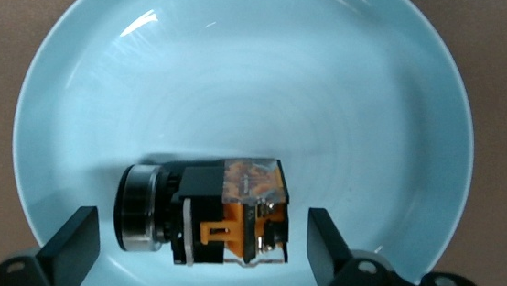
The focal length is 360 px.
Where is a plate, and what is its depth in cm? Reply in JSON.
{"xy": [223, 47], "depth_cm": 14.6}
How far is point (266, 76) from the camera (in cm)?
14.9
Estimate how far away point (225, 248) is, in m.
0.137
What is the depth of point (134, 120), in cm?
15.5
